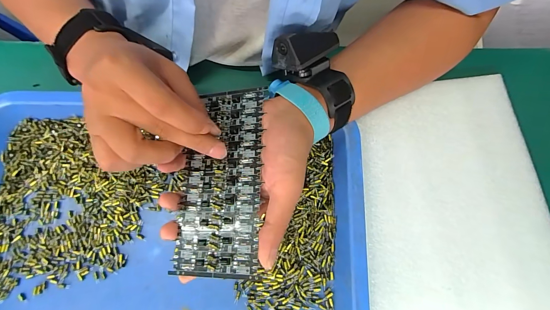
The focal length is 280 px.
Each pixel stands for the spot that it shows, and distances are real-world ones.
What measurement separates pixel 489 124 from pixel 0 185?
1.889 feet

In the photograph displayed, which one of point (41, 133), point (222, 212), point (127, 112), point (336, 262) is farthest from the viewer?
point (41, 133)

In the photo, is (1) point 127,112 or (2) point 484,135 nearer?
(1) point 127,112

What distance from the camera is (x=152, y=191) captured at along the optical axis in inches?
12.41

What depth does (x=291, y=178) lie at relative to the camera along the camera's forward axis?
224 millimetres

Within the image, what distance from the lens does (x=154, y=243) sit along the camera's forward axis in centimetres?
30.3

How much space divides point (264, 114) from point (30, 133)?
0.970 ft

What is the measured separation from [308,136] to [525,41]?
831 millimetres

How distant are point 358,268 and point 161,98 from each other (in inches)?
9.21

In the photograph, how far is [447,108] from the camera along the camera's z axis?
33.4 cm

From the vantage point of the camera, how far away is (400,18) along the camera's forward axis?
0.291 m

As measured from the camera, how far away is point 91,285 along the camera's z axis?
293 millimetres

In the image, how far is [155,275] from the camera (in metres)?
0.297

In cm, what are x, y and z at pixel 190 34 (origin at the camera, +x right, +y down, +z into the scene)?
(-8.8, -12.5, 28.7)

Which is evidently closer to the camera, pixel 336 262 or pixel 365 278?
pixel 365 278

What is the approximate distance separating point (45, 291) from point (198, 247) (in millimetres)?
201

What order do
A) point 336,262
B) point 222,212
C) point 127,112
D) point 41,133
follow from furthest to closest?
point 41,133 > point 336,262 > point 222,212 > point 127,112

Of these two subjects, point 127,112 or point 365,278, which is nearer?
point 127,112

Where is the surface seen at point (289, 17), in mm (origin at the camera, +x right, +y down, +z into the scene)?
(13, -118, 235)

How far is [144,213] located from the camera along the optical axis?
30.9 cm

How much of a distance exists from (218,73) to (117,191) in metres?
0.189

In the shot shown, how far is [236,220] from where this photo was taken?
0.753 feet

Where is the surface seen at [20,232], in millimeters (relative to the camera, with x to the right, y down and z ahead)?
(-285, 87, 308)
